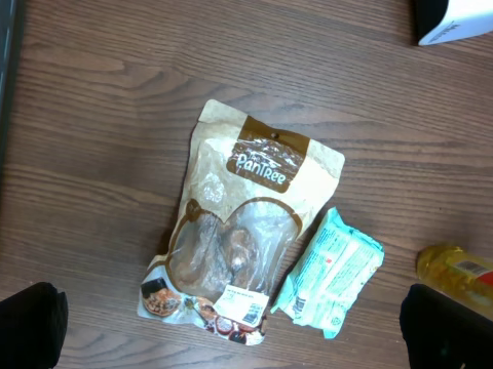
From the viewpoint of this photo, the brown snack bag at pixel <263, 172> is 34 cm away.
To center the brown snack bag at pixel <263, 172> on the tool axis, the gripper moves 4 cm right and 6 cm down.
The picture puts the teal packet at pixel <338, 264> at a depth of 34 cm.
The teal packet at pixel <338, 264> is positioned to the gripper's right.
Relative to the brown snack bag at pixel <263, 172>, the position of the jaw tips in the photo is lower.
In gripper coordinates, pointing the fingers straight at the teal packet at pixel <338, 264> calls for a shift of 12 cm right and 15 cm down.
